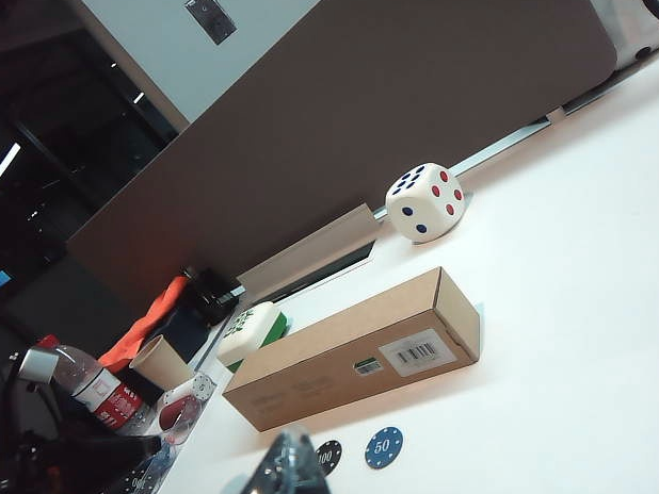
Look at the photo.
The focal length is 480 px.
Input: Estimate the distance between the camera and the paper cup at (162, 362). I need it in m. Just the number.
Output: 0.861
Input: Estimate how far from the lens the box at (354, 348) is. I need it in m. Just the number.
Output: 0.454
Input: How far from the paper cup at (162, 362) is the blue chip at (384, 447)? I need it in m. Just the number.
Output: 0.565
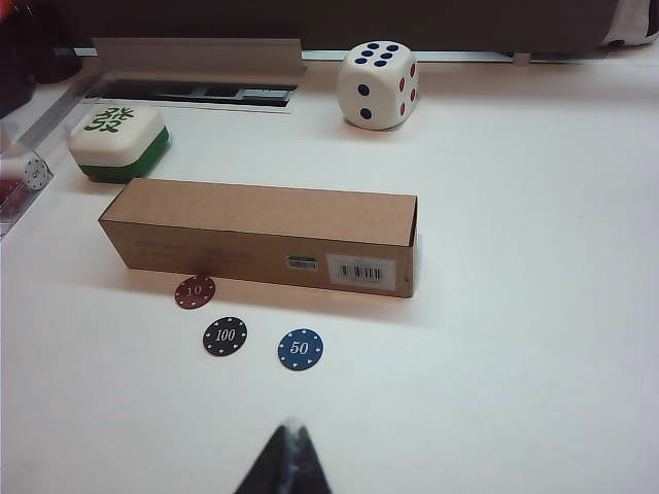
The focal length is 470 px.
Input: Estimate the distance between the camera and the red chip at (196, 292). I need it in m. Just the number.
Output: 0.450
Input: Estimate how far from the lens the black chip at (224, 337) is. I need it in m. Just the number.
Output: 0.412
Input: How far from the blue chip at (299, 350) is the red chip at (196, 292)? I need it in m. Just the number.
Output: 0.125
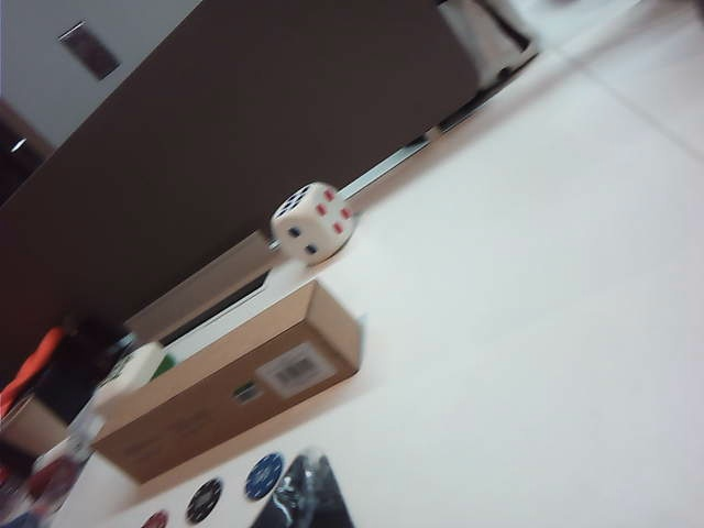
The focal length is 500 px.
Input: Estimate the distance between the camera and the blue chip at (265, 477). I need it in m. Just the number.
Output: 0.384
Input: Estimate how far from the lens the surface at (338, 99) is. I need it in m. Just the number.
Output: 0.718
Input: How far from the surface at (338, 99) is the blue chip at (265, 477)? I need it in m. Just the number.
Output: 0.521
